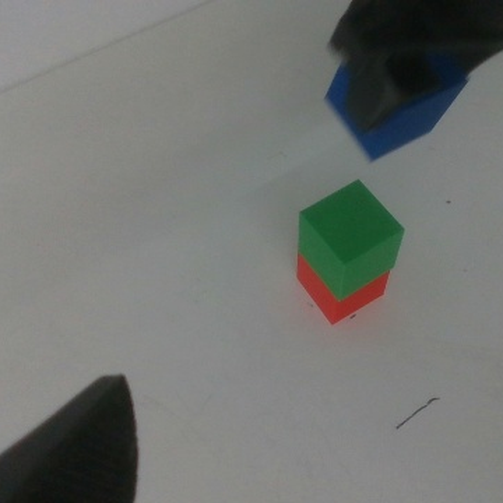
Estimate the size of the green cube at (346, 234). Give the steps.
Real size ≈ 6.7 cm
Endpoints: (320, 200), (379, 275)
Size in the image = √((379 - 320)² + (275 - 200)²) = 95 px
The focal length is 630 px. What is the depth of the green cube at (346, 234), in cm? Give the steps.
Distance from the camera = focal length · real size / size in the image = 630 · 6.7 / 95 = 44.4 cm
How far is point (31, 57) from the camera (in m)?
0.597
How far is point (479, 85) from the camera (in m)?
0.617
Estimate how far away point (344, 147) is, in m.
0.573
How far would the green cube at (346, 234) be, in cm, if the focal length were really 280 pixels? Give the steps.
Distance from the camera = focal length · real size / size in the image = 280 · 6.7 / 95 = 19.7 cm
